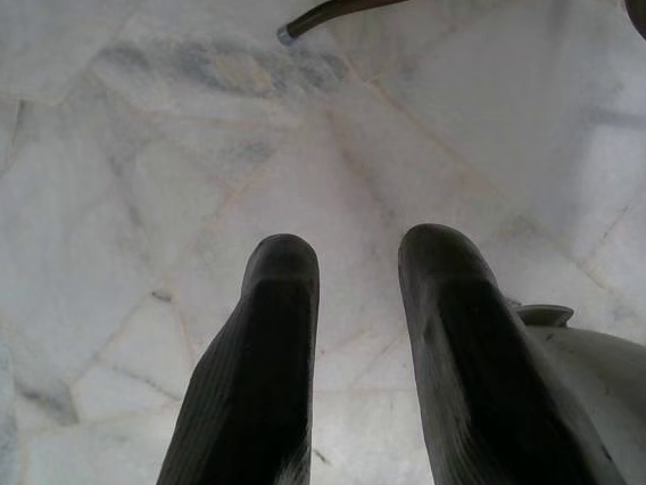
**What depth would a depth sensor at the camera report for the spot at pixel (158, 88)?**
69.9 cm

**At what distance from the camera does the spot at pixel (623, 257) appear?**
59.7 cm

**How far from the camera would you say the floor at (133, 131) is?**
70.3 cm

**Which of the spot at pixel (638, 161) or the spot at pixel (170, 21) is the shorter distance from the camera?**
The spot at pixel (638, 161)

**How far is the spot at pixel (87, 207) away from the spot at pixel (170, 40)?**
28.4 cm

